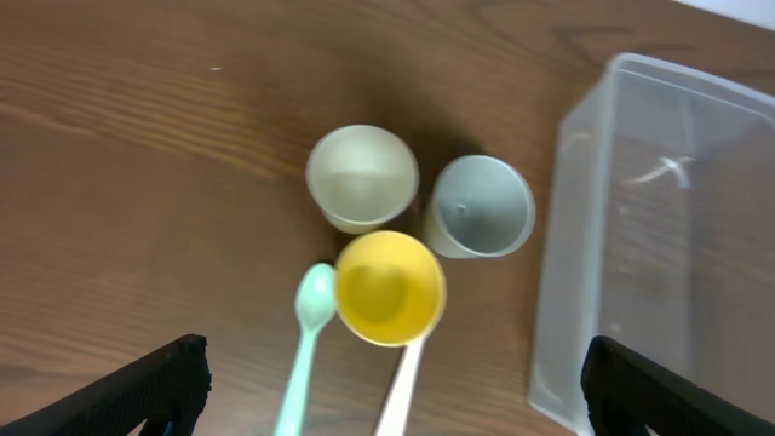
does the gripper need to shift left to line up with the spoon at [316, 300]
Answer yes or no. Yes
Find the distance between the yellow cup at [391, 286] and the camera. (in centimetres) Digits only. 34.1
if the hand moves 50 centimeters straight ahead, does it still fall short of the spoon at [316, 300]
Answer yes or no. No
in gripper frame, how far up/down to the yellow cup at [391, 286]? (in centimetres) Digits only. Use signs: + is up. -13.0
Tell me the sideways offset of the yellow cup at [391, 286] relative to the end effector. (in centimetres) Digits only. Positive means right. +0.2
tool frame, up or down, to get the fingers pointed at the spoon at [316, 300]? down
